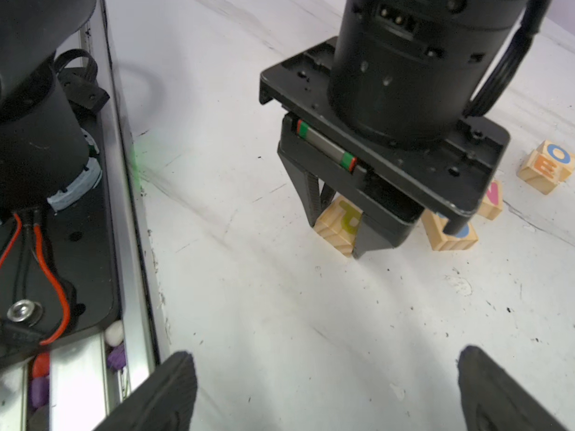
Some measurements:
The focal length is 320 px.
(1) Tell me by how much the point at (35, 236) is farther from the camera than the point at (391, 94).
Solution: 3.3 in.
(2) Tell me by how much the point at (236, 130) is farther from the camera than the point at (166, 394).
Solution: 6.6 in.
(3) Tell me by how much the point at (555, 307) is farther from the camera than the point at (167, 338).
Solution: 1.2 in.
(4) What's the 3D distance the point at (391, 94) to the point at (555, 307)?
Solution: 8.1 in.
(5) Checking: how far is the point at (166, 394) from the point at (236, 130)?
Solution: 7.9 in.
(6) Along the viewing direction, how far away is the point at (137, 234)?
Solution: 8.1 in.
